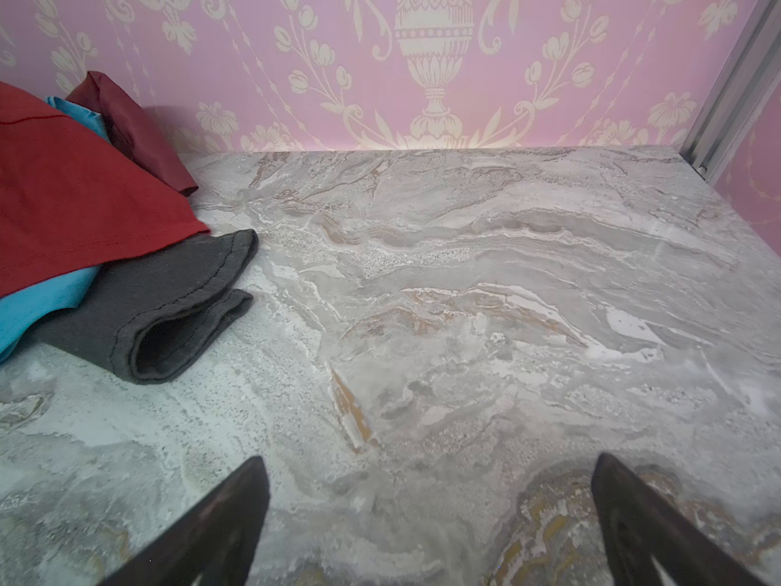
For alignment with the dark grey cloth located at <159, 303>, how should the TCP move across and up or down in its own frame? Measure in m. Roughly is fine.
Left 0.18 meters; down 0.02 meters.
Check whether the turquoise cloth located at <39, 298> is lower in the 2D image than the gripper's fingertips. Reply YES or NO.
NO.
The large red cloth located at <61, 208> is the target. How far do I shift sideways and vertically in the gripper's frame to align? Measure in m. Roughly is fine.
Left 0.29 meters; up 0.02 meters.
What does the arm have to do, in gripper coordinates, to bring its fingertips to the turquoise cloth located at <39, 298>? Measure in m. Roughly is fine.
Left 0.26 meters; down 0.02 meters; forward 0.14 meters.
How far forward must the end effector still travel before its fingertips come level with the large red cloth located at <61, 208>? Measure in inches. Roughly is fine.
8 inches.
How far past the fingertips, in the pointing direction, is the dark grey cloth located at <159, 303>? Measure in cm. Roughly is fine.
13 centimeters.
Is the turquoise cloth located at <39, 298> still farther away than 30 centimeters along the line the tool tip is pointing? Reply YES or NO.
NO.
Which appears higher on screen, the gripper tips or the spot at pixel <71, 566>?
The gripper tips.
